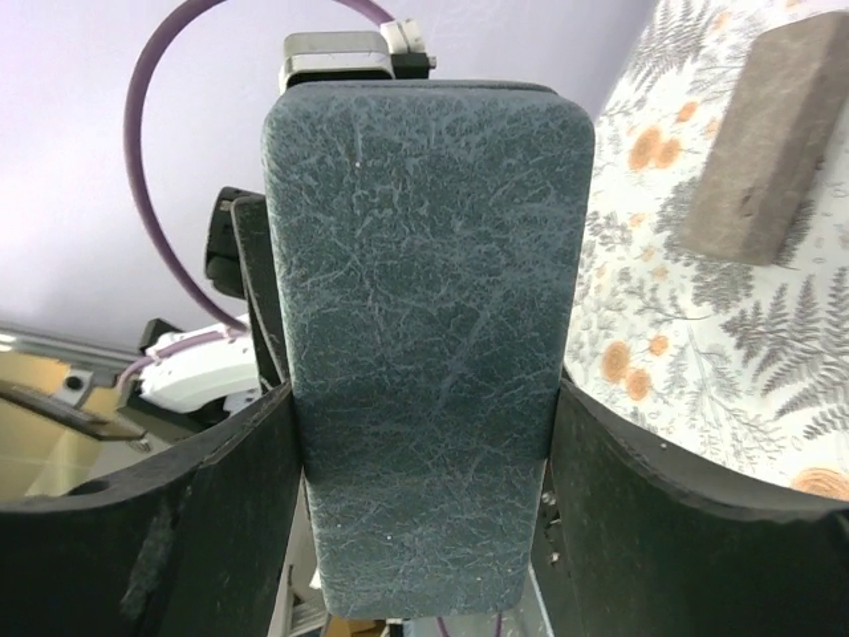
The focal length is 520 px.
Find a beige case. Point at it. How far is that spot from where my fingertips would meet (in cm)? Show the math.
Where the fingertips would meet: at (423, 391), depth: about 14.9 cm
Beige case: at (763, 147), depth: about 34.5 cm
Ahead = object depth - fingertip depth = 34.5 - 14.9 = 19.6 cm
Right of the fingertips: about 22.6 cm
Down from the fingertips: about -13.8 cm
Straight-line distance = sqrt(ahead^2 + right^2 + down^2) = sqrt(19.6^2 + 22.6^2 + (-13.8)^2) = 32.9 cm
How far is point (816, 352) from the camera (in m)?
0.32
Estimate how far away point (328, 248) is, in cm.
10.5
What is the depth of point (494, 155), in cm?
9.8
